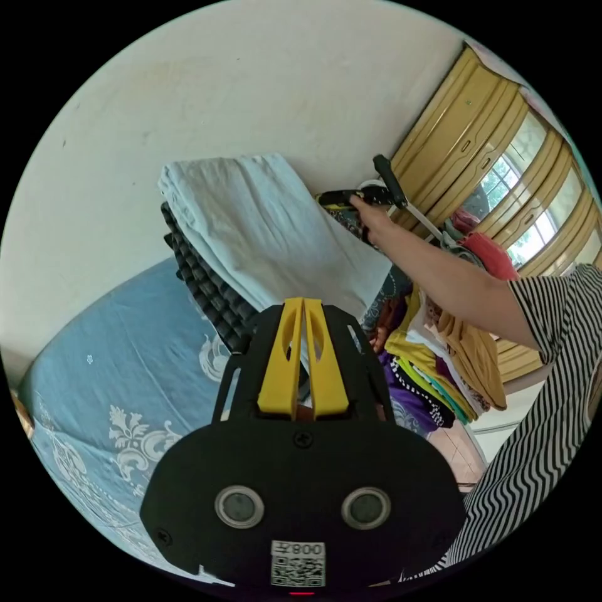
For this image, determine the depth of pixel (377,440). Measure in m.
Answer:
~0.04 m
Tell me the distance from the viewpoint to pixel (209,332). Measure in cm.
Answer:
~42 cm
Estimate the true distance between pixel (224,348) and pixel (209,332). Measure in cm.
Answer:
~6 cm
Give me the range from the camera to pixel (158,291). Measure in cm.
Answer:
~40 cm
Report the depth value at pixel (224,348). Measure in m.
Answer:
~0.42 m
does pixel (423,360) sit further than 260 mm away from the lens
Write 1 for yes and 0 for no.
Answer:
1
